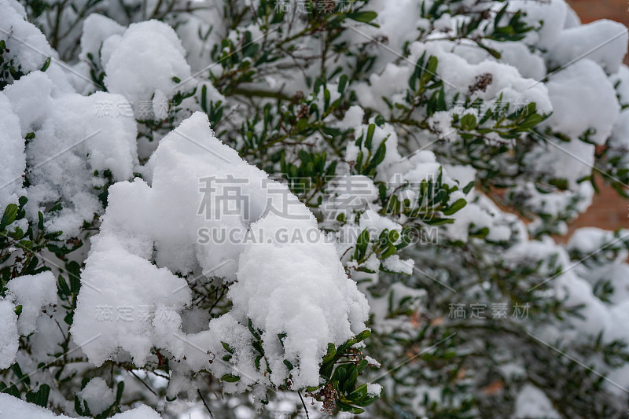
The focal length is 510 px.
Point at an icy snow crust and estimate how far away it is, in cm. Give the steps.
Location: (253, 266)
Opposite edges: (102, 221), (362, 329)
Apparent span = √((362 - 102)² + (329 - 221)²) = 282 px
Actual span ≈ 25.3 cm
Distance from the camera = focal length × actual span / apparent span = 510 × 25.3 / 282 = 45.8 cm
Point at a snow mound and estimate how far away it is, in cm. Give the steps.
Location: (144, 61)
Opposite edges: (106, 74), (183, 49)
Apparent span = √((183 - 106)² + (74 - 49)²) = 81 px
Actual span ≈ 9.8 cm
Distance from the camera = focal length × actual span / apparent span = 510 × 9.8 / 81 = 61.7 cm
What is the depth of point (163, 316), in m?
0.453
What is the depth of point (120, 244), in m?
0.479
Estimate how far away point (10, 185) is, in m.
0.476
